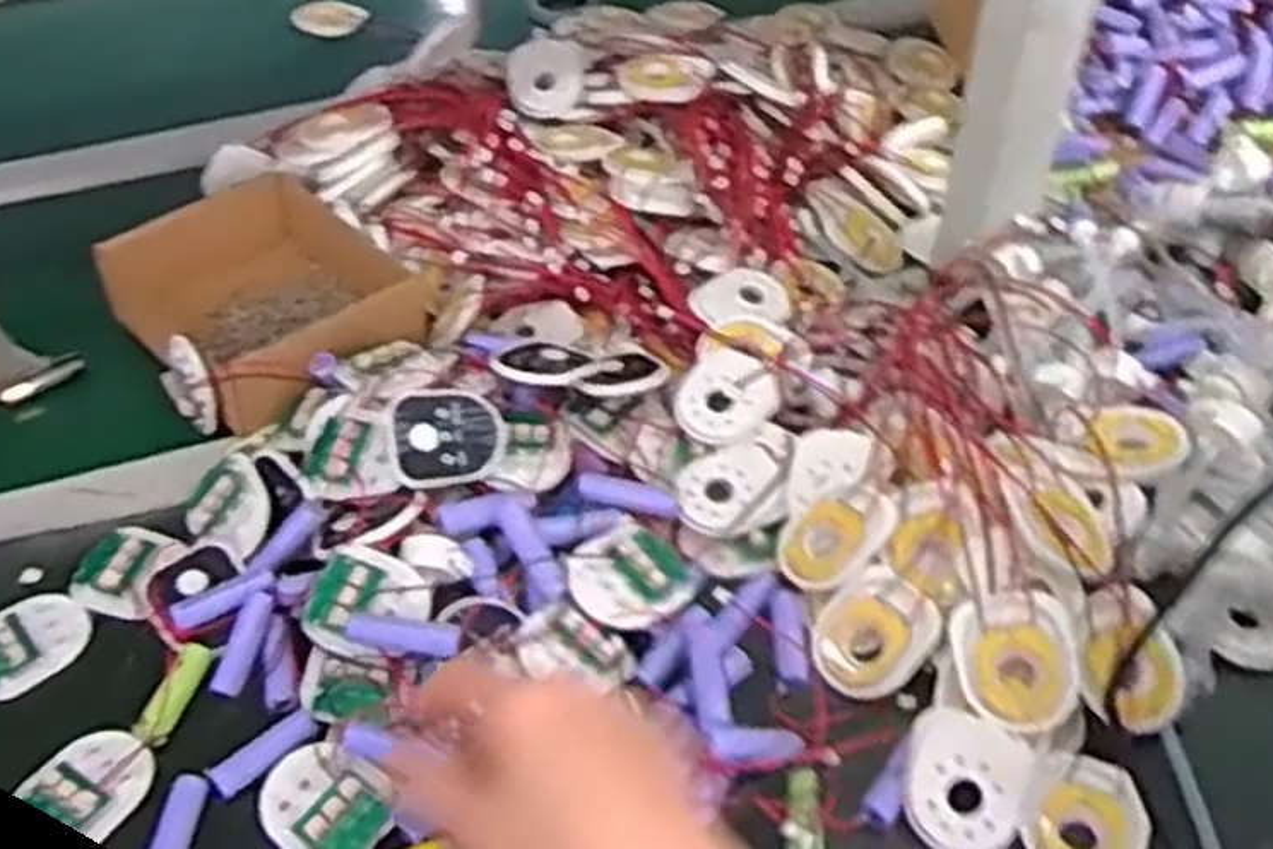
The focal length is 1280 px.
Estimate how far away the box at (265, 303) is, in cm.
77.1
